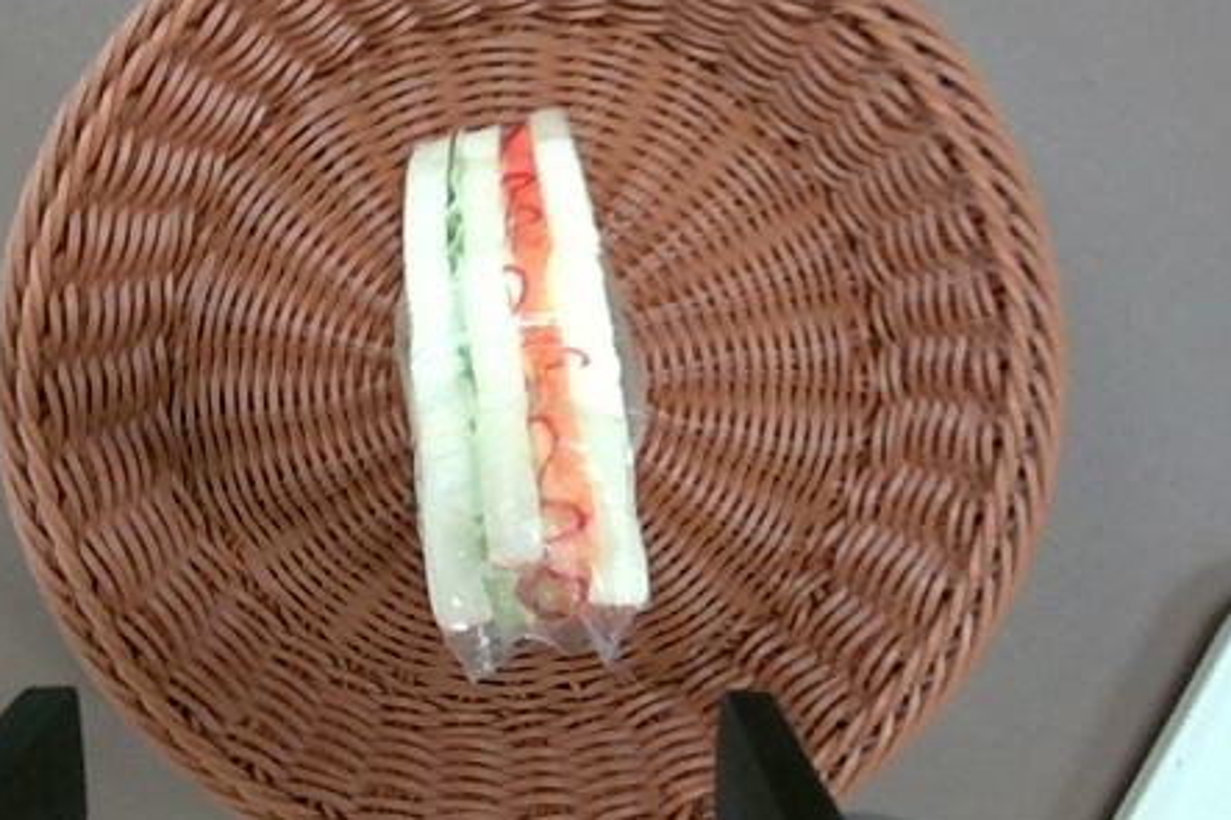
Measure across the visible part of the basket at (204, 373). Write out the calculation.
Real size: about 29.3 cm
Edge pixels: (69, 636), (986, 95)
Size in pixels = sqrt((986 - 69)^2 + (636 - 95)^2) = 1065 px
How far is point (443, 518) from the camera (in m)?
0.231
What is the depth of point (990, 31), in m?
0.337
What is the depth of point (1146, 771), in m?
0.357
